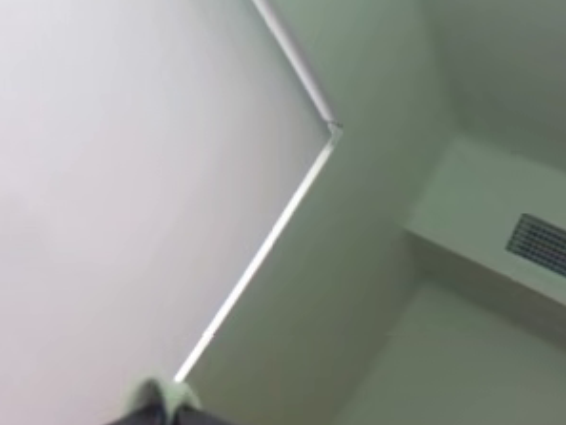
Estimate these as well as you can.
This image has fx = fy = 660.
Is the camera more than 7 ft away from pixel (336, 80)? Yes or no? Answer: no
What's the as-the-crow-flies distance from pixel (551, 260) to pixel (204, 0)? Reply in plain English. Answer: They're about 4.0 ft apart.
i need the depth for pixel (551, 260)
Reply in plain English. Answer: The camera is 5.7 ft from pixel (551, 260).
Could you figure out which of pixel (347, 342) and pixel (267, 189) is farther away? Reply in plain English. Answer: Pixel (347, 342) is further.
